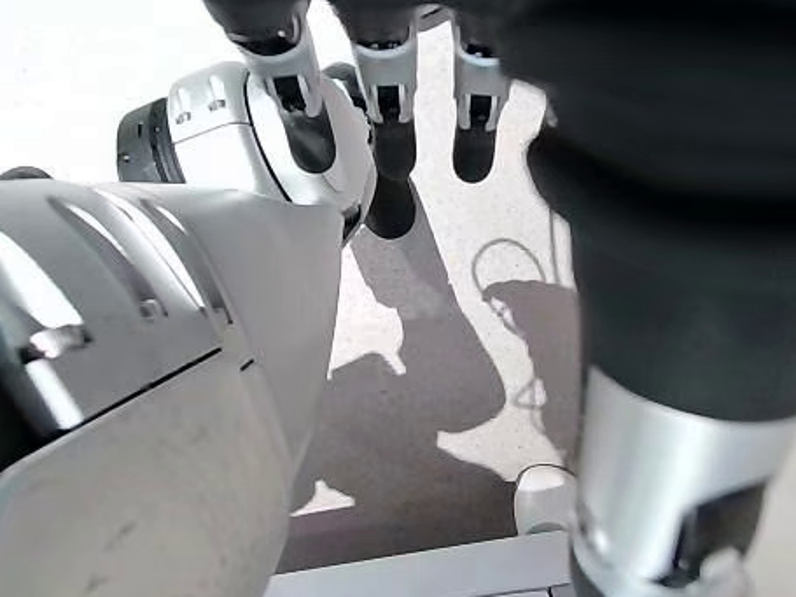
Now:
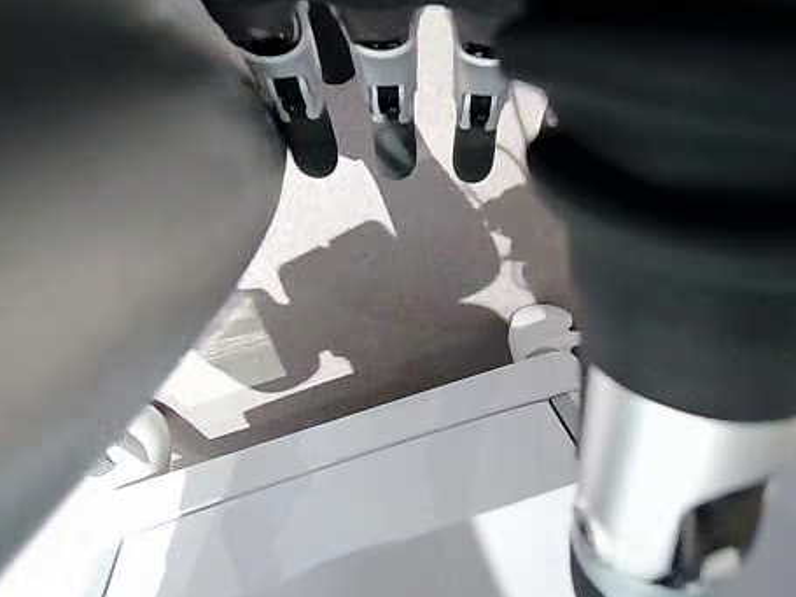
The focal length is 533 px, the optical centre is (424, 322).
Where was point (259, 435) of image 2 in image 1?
hidden
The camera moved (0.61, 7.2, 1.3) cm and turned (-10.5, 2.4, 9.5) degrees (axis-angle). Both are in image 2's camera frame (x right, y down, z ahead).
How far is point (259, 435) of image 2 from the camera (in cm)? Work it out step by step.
In image 1: hidden, so can't triangulate
Estimated depth ≈ 81.5 cm
